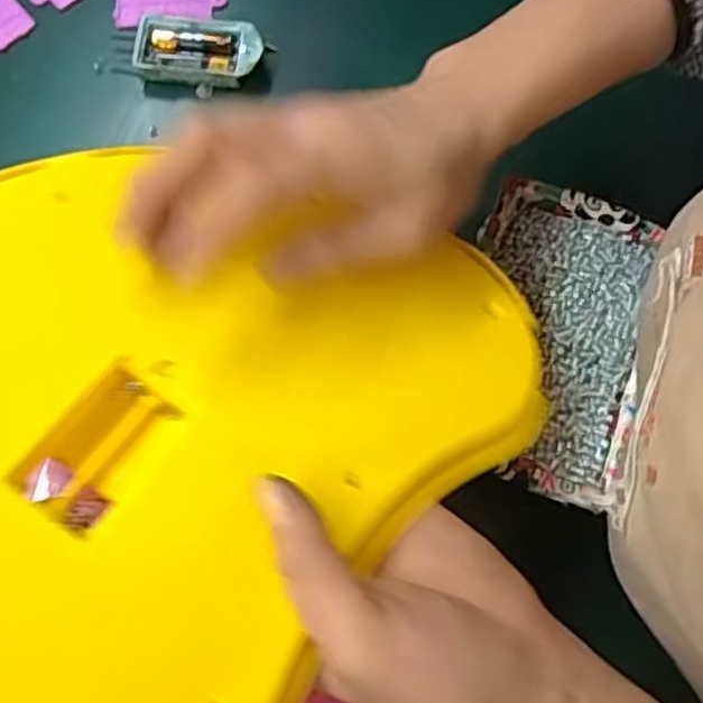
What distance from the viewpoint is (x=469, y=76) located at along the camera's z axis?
1.059 ft

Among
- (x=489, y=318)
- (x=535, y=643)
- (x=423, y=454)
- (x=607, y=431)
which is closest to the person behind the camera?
(x=535, y=643)

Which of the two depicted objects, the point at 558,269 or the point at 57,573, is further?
the point at 558,269

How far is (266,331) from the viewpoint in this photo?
290mm

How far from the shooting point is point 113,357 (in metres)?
0.27

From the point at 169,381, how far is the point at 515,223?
0.686ft

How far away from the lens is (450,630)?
0.25 meters

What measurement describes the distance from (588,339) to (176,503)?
225 mm

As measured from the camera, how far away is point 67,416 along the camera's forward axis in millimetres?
261

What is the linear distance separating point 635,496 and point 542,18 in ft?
0.67

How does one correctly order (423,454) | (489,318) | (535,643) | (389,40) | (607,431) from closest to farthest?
(535,643) < (423,454) < (489,318) < (607,431) < (389,40)

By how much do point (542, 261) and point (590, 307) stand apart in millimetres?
33

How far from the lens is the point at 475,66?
1.070ft

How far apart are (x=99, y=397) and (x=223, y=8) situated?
0.30m

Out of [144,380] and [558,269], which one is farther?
[558,269]

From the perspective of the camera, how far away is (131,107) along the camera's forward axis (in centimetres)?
44.8

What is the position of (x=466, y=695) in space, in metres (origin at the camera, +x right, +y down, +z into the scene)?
(0.035, 0.105, 0.246)

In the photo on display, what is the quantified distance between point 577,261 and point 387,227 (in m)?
0.14

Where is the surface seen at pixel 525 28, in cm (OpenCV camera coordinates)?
(7.7, -14.3, 32.9)

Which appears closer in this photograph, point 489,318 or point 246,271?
point 246,271

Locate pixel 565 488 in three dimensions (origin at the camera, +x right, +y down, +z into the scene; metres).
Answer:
(0.096, 0.061, 0.358)

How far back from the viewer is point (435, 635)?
244mm

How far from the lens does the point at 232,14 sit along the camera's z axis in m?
0.46
